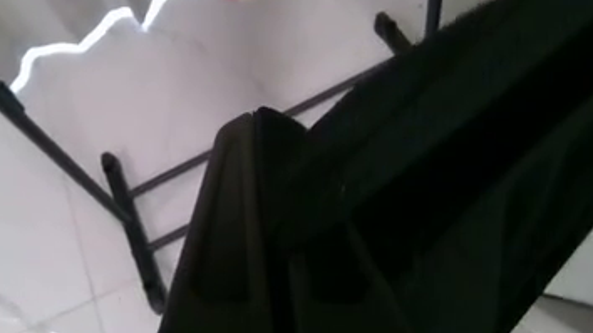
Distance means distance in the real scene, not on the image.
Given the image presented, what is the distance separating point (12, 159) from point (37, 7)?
388 mm

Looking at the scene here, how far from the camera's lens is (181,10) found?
4.627 feet

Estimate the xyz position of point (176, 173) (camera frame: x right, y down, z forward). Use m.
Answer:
(-0.268, 0.015, 1.190)

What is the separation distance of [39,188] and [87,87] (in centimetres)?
28.7

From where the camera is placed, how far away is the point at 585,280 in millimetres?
1011

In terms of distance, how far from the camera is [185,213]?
113.8 centimetres

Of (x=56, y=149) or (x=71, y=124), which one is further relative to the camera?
(x=71, y=124)

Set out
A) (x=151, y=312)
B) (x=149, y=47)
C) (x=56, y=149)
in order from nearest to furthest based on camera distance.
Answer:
(x=56, y=149) → (x=151, y=312) → (x=149, y=47)

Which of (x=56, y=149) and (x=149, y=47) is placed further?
(x=149, y=47)

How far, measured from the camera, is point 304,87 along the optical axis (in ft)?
4.132

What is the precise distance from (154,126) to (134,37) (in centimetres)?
29.1

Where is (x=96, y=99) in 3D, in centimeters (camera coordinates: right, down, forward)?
(-50.3, -16.8, 131.0)

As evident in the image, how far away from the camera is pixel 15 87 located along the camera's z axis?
135.3cm

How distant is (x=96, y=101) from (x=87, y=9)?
257mm

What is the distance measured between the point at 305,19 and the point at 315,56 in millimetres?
118

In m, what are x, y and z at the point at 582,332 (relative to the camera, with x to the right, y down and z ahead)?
(0.342, 0.201, 0.734)

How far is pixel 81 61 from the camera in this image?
1.370 m

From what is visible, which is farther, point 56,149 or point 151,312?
point 151,312

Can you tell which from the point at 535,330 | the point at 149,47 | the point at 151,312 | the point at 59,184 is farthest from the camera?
the point at 149,47

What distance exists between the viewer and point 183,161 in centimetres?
120.7

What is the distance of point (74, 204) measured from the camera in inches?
46.63

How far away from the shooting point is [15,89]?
1.351 m

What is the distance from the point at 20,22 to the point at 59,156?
64.5 cm
